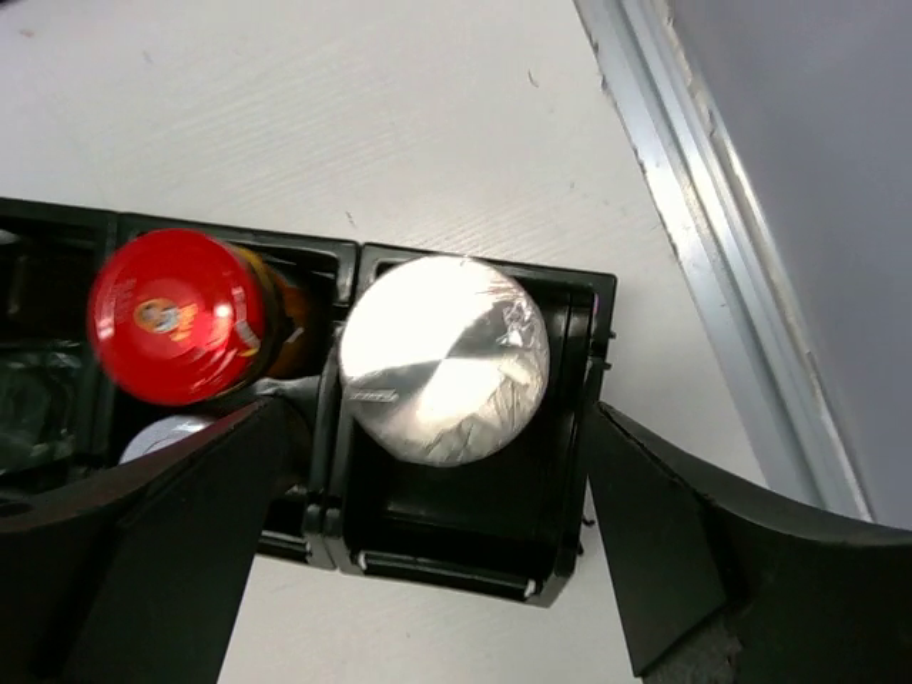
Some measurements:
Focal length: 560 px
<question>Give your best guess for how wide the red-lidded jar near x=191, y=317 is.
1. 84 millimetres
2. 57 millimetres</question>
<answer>1.</answer>
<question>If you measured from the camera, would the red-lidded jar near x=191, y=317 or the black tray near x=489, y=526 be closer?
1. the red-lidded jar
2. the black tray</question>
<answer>1.</answer>
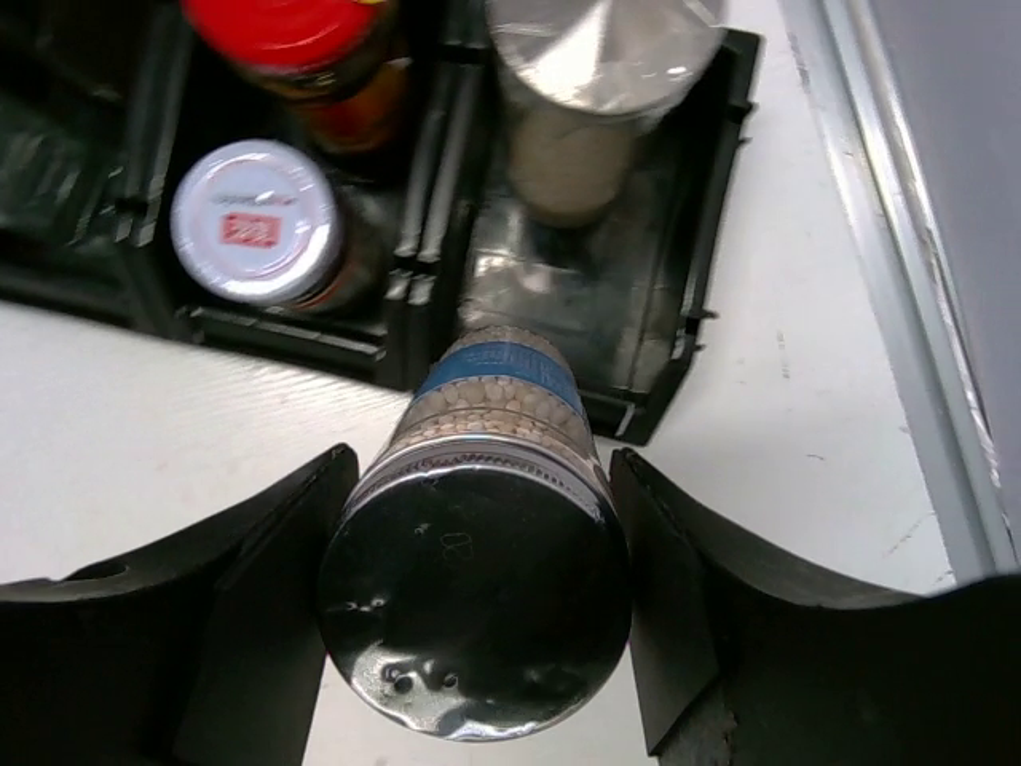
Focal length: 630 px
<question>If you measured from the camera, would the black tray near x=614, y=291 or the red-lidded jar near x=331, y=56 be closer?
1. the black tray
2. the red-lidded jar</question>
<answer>2.</answer>
